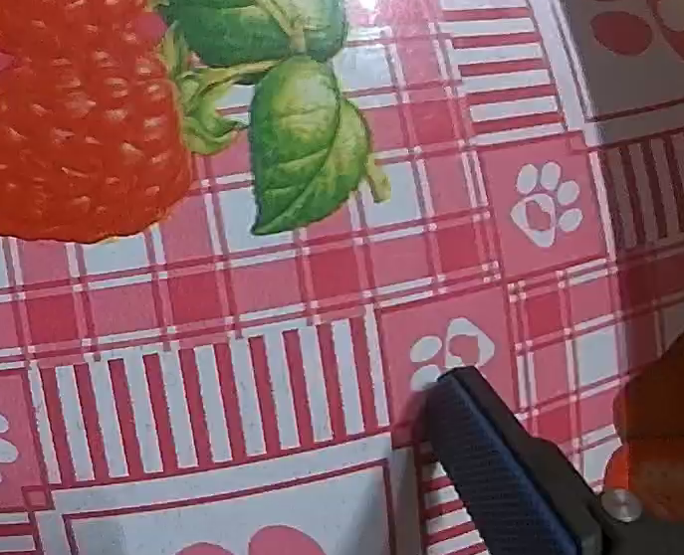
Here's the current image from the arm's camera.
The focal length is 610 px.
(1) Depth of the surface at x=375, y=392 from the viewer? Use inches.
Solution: 5.3
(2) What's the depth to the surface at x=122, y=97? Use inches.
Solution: 4.8
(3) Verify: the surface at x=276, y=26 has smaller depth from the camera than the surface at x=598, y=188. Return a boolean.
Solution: true
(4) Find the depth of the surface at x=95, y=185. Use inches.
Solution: 4.7
